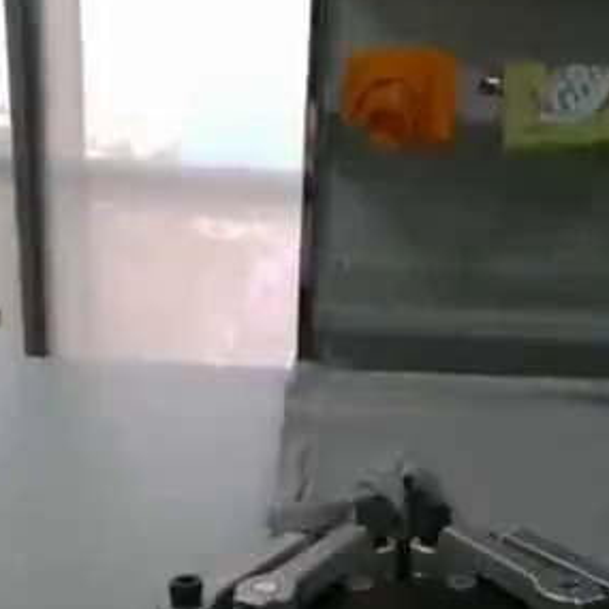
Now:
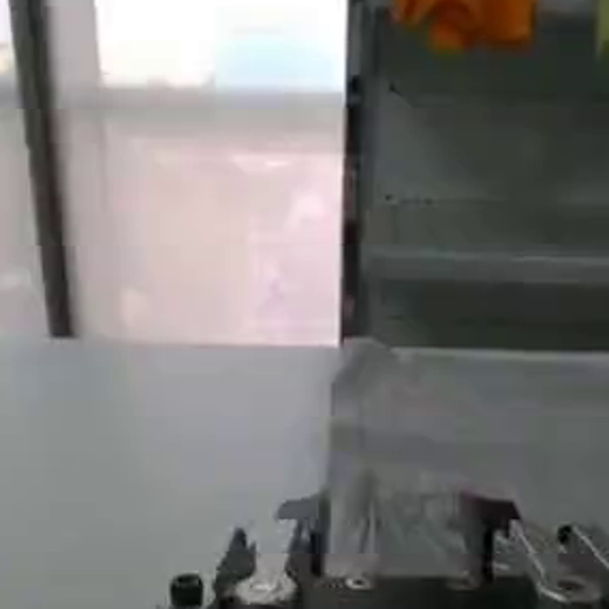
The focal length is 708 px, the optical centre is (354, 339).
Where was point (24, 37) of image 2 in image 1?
[20, 119]
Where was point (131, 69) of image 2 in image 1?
[112, 149]
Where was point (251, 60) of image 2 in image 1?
[221, 142]
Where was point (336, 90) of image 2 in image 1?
[295, 172]
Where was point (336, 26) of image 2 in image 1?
[296, 116]
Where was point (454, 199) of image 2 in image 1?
[395, 266]
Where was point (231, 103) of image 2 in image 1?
[202, 178]
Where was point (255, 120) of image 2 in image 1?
[223, 193]
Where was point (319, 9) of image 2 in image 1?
[282, 101]
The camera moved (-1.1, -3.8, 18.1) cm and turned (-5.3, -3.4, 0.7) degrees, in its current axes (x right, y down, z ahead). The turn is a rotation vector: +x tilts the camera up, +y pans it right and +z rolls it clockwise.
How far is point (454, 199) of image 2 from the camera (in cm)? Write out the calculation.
Same point in image 1: (395, 266)
Lens distortion: small
Corrected for the turn = (395, 266) rotated by (5.3, 3.4, -0.7) degrees = (437, 198)
Parallax in x = 437 - 454 = -17 px
Pixels from centre = 437 - 354 = 83 px
Depth = (focal length × move right - pixels from centre × move ahead) / parallax = (708 × (-1.1) - 83 × 18.1) / (-17) = (-778.8 - 1502.3) / (-17) = -2281.1 / (-17) = 134.2 cm
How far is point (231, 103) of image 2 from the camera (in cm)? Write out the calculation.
Same point in image 1: (202, 178)
Lens distortion: small
Corrected for the turn = (202, 178) rotated by (5.3, 3.4, -0.7) degrees = (240, 111)
Parallax in x = 240 - 231 = 9 px, too small to triangulate
Estimated depth ≈ 151.2 cm
